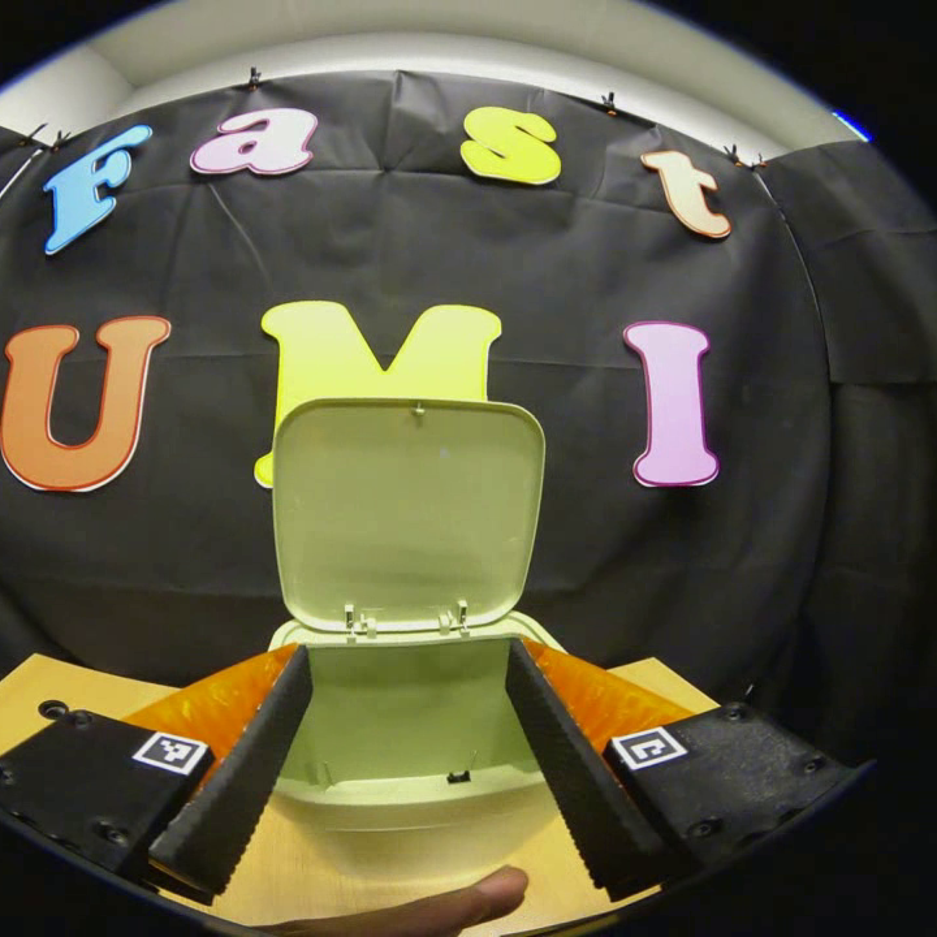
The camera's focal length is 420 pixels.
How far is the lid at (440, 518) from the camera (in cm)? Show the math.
Real size ≈ 19.5 cm
Endpoints: (273, 514), (536, 521)
Size in pixels = √((536 − 273)² + (521 − 514)²) = 263 px
Depth = focal length × real size / size in pixels = 420 × 19.5 / 263 = 31.1 cm
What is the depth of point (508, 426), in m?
0.288
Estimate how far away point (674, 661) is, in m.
0.632
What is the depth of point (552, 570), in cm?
61.7
